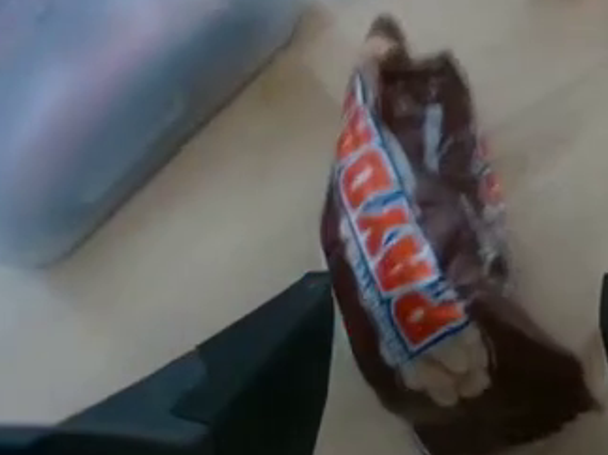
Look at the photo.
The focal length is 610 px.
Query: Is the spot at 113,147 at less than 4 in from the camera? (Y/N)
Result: N.
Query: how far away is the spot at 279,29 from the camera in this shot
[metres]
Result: 0.166
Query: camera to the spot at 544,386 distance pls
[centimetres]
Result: 10.2
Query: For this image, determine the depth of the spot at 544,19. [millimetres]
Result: 142
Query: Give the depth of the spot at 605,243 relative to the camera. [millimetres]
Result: 123
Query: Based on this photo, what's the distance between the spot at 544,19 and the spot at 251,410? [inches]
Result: 4.8
